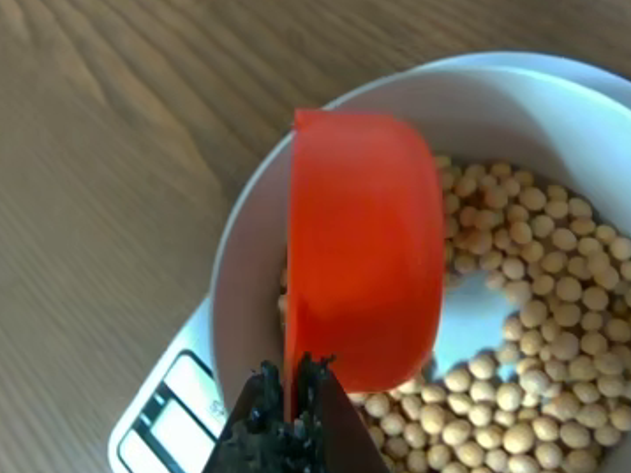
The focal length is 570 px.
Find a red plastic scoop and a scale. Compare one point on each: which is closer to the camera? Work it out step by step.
Red plastic scoop: at (363, 214), depth ≈ 10.5 cm
Scale: at (171, 420), depth ≈ 21.8 cm
Compare the depths: 10.5 < 21.8
Answer: red plastic scoop
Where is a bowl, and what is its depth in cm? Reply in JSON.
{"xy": [517, 117], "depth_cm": 15.2}
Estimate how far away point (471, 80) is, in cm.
14.5
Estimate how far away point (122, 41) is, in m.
0.30
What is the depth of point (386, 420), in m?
0.16
